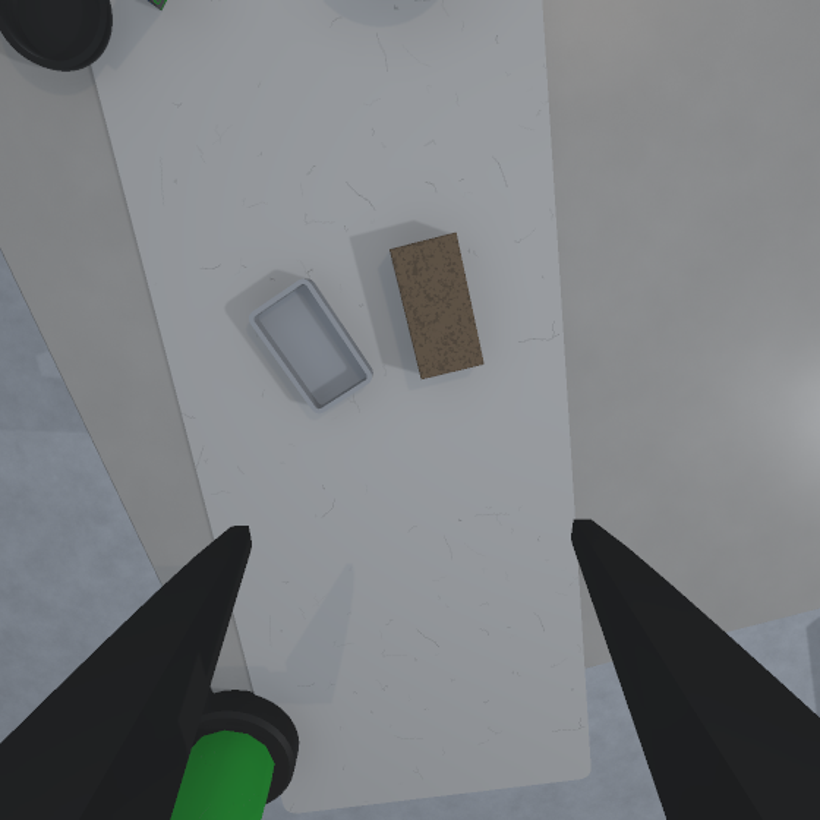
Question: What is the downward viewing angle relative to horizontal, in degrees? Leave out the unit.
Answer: 75

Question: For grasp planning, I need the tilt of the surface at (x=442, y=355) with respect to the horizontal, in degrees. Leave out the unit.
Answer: 0

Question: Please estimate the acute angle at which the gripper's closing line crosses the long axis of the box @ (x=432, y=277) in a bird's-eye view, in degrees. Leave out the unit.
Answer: 77

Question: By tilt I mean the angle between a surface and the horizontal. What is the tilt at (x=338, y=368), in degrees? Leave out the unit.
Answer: 0

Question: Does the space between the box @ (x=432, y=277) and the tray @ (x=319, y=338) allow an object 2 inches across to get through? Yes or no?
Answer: no

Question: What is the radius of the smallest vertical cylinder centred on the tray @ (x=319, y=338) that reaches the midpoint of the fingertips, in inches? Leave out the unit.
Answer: 2

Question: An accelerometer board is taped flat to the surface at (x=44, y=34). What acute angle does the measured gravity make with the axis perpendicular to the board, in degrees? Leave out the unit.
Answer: 0

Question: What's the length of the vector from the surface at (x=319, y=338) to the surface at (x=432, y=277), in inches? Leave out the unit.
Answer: 3

